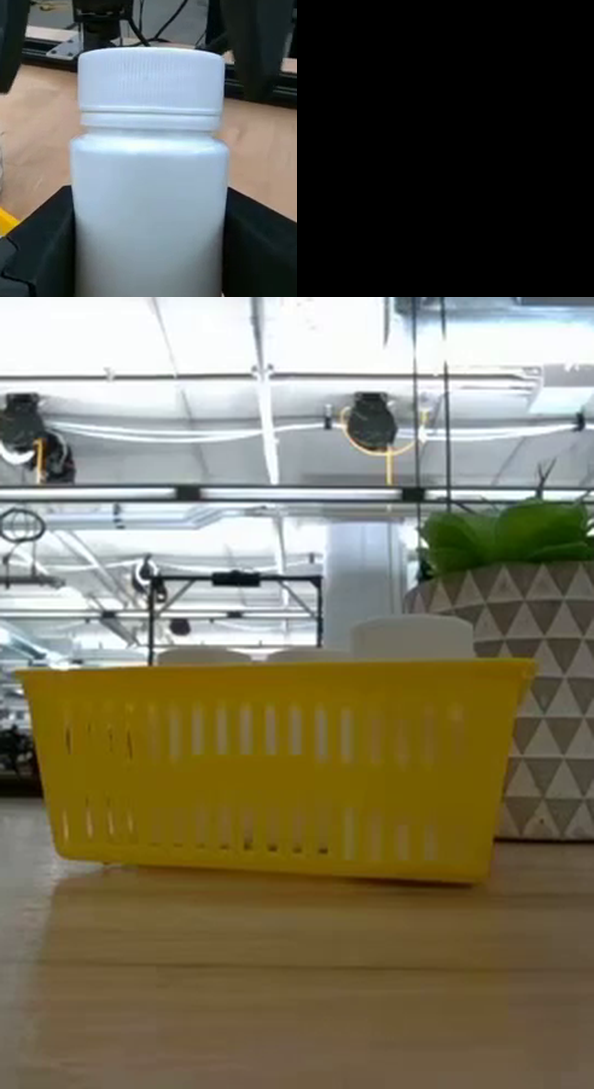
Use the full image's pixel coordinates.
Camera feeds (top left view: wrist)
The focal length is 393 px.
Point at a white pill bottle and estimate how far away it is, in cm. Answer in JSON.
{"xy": [147, 185], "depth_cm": 8.0}
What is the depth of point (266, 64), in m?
0.090
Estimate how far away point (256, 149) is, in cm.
43.5
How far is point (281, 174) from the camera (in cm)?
39.4
